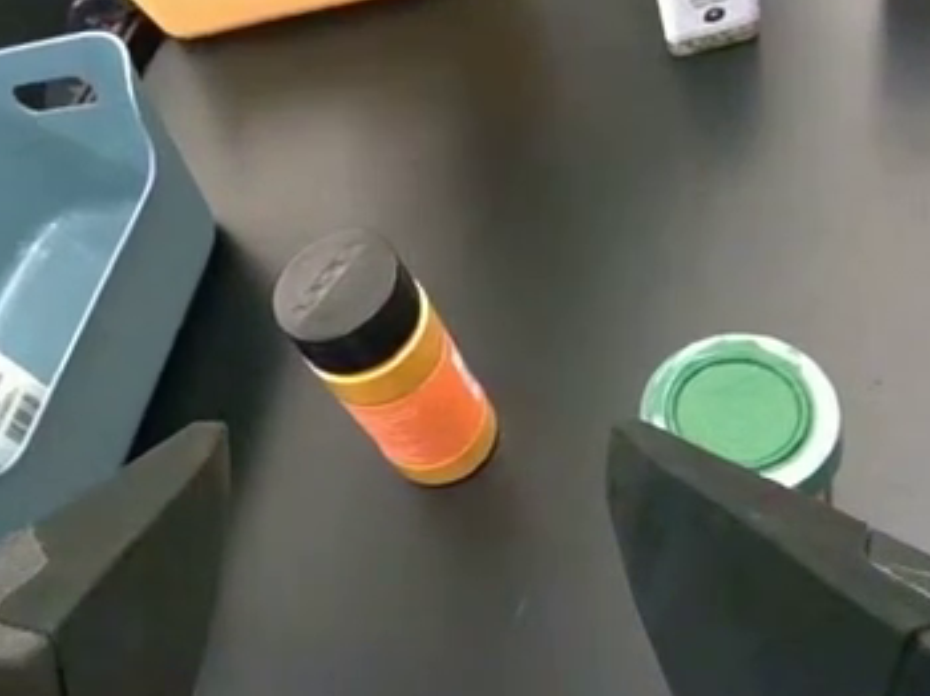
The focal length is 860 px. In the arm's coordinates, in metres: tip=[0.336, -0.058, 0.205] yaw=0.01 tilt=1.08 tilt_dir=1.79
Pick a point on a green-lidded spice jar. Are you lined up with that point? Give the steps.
Green-lidded spice jar: pixel (740, 394)
Where the gripper would land if it went straight down: below the picture
Gap right in the picture ≈ 0.052 m
Gap up in the picture ≈ 0.060 m
Picture right, in the arm's axes = (cos(yaw), sin(yaw)) = (cos(0.01), sin(0.01)) = (1.000, 0.010)
Picture up, in the arm's axes = (-sin(yaw), cos(yaw)) = (-0.010, 1.000)
Move = gap right * picture right + gap up * picture up = 0.052 * (1.000, 0.010) + 0.060 * (-0.010, 1.000) = (0.051, 0.061) m
Target = tip + move = (0.336, -0.058) + (0.051, 0.061) = (0.387, 0.003) m
Length of the move = sqrt(0.051^2 + 0.061^2) = 0.080 m
Lined up (within 0.02 m)? 0.080 >= 0.02, so no
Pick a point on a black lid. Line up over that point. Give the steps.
Black lid: pixel (349, 309)
Where the gripper would land if it went straight down: below the picture
Gap right in the picture ≈ -0.050 m
Gap up in the picture ≈ 0.117 m
Picture right, in the arm's axes = (cos(yaw), sin(yaw)) = (cos(0.01), sin(0.01)) = (1.000, 0.010)
Picture up, in the arm's axes = (-sin(yaw), cos(yaw)) = (-0.010, 1.000)
Move = gap right * picture right + gap up * picture up = -0.050 * (1.000, 0.010) + 0.117 * (-0.010, 1.000) = (-0.051, 0.117) m
Target = tip + move = (0.336, -0.058) + (-0.051, 0.117) = (0.285, 0.059) m
Length of the move = sqrt((-0.051)^2 + 0.117^2) = 0.128 m
Lined up before moving (within 0.02 m)? 0.128 >= 0.02, so no
